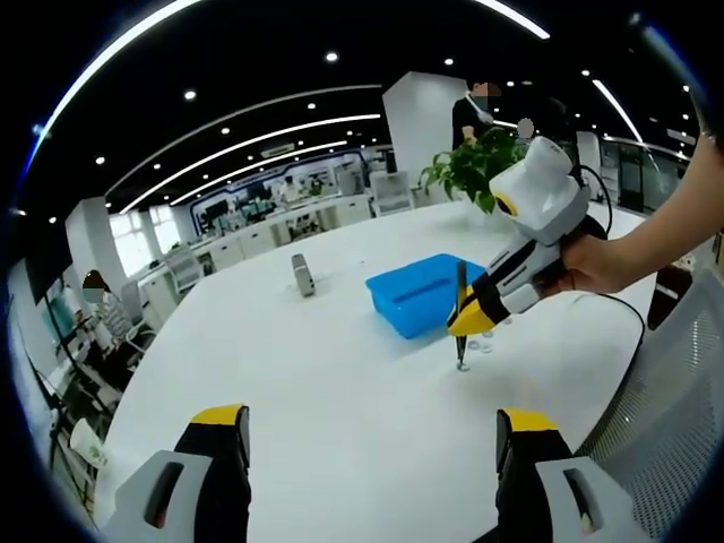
- need distance point (430,238) to point (302,325)
Give it in mm.
- 481 millimeters.
- Okay, how far behind point (565,312) does point (430,238) sit (mm)?
- 425 millimeters.
- what depth is point (302,325) at
Give it in mm.
- 408 millimeters.
- Report the depth value at point (539,338). Give it in mm.
- 259 millimeters.
- farther from camera: point (382,148) or point (372,482)?
- Point (382,148).
- Say the depth of point (346,423). Give it in mm.
- 221 millimeters.
